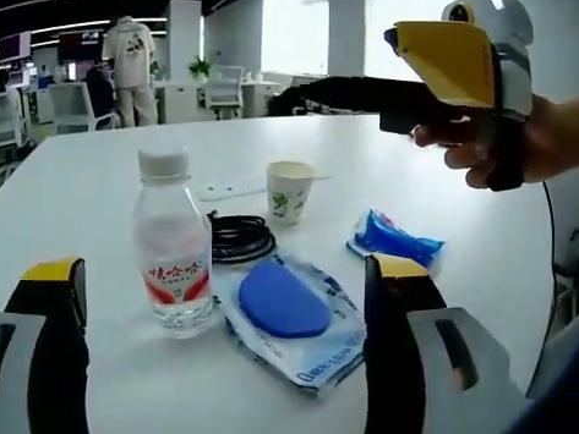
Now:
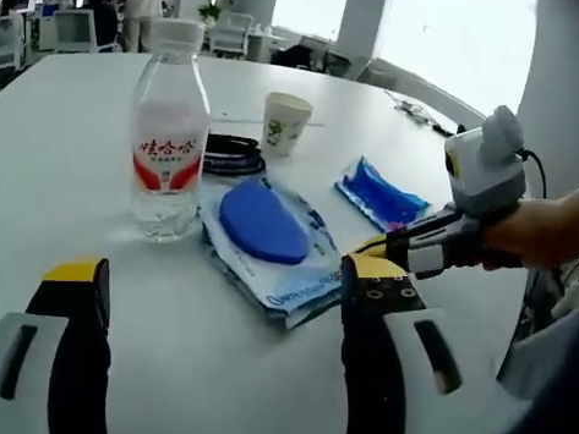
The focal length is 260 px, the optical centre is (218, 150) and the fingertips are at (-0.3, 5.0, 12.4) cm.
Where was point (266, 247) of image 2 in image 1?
[289, 326]
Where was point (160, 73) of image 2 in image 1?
[155, 199]
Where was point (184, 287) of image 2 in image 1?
[214, 380]
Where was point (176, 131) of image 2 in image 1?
[180, 256]
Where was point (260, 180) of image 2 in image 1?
[272, 258]
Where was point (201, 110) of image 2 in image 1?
[199, 231]
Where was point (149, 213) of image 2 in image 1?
[169, 314]
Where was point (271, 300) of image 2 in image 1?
[302, 377]
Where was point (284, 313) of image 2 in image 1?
[315, 388]
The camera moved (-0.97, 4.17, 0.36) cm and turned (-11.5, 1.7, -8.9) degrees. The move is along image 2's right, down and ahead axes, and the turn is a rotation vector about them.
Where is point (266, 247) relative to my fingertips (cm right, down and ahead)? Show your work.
In image 1: (289, 326)
Lens distortion: too large to triangulate
Depth: about 21.4 cm
Right of the camera: about 4.2 cm
Down from the camera: about 8.5 cm
From the fingertips = (right, down, depth) - fingertips = (4.2, 8.5, 21.4) - (-0.3, 5.0, 12.4) = (4.5, 3.5, 9.0) cm
Between the fingers? no
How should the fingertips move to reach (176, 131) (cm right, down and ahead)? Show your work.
In image 1: (180, 256)
Lens distortion: too large to triangulate
Depth: about 15.8 cm
Right of the camera = (x - centre x) * depth / focal length = (176 - 218) * 15.8 / 260 = -2.6 cm
Down from the camera = (y - centre y) * depth / focal length = (131 - 150) * 15.8 / 260 = -1.2 cm
From the fingertips = (right, down, depth) - fingertips = (-2.6, -1.2, 15.8) - (-0.3, 5.0, 12.4) = (-2.3, -6.2, 3.4) cm
Between the fingers? no
